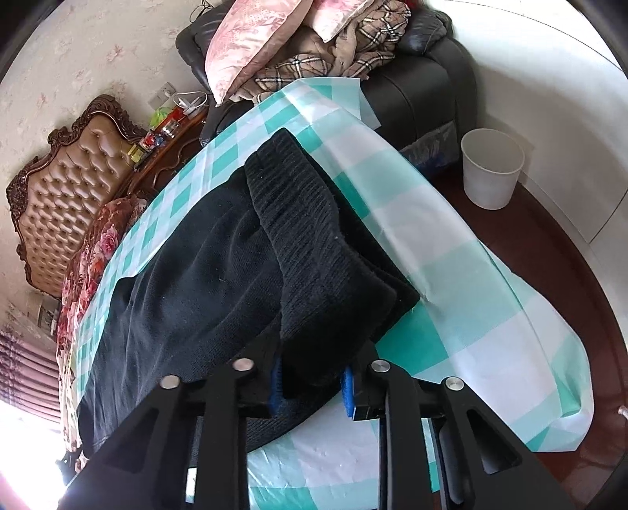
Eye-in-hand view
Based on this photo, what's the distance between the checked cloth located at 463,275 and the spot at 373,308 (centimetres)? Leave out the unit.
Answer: 8
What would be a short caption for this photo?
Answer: Gripper over a folded garment in a bedroom
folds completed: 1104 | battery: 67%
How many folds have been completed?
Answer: 1104 folds have been completed.
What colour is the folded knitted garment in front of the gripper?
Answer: The folded garment is black.
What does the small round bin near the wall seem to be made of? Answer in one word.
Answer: Plastic
